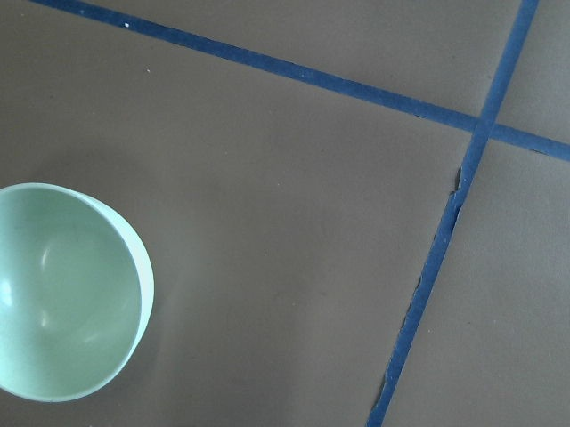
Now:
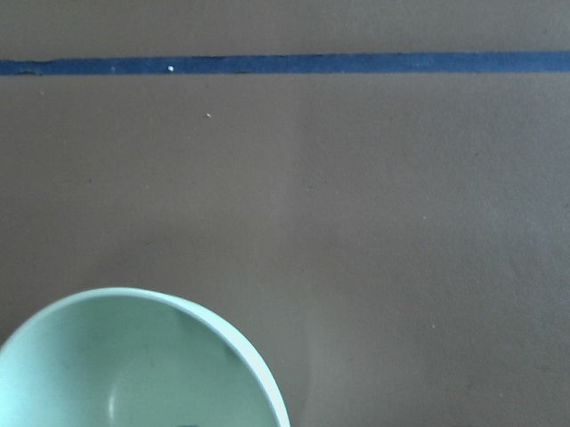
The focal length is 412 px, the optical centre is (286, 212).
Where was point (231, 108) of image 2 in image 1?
[165, 69]
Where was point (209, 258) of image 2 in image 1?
[129, 176]
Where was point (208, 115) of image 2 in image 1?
[148, 70]
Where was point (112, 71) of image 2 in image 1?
[81, 13]
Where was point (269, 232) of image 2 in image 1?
[174, 168]
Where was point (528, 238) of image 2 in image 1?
[337, 214]
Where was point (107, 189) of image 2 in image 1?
[63, 107]
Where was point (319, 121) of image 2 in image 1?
[225, 98]
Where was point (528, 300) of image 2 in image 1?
[326, 252]
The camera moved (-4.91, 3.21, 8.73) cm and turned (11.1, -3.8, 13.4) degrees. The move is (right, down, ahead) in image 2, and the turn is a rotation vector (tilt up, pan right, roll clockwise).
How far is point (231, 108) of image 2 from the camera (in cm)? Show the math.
Match in image 1: (165, 69)
Lens distortion: small
With the camera's turn undone = (165, 69) rotated by (-11.1, 3.8, -13.4) degrees = (179, 181)
Disparity in y = 181 - 108 = 73 px
Pixels from centre = 181 - 212 = -31 px
Depth = (focal length * move down - pixels from centre * move ahead) / disparity = (412 * 3.21 - (-31) * 8.73) / 73 = (1322.52 - (-270.63)) / 73 = 1593.15 / 73 = 21.8 cm
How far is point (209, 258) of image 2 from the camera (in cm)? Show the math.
Match in image 1: (129, 176)
Lens distortion: small
With the camera's turn undone = (129, 176) rotated by (-11.1, 3.8, -13.4) degrees = (163, 289)
Disparity in x = 163 - 209 = -46 px
Pixels from centre = 163 - 286 = -123 px
Depth = (focal length * move right - pixels from centre * move ahead) / disparity = (412 * (-4.91) - (-123) * 8.73) / (-46) = (-2022.92 - (-1073.79)) / (-46) = -949.13 / (-46) = 20.6 cm
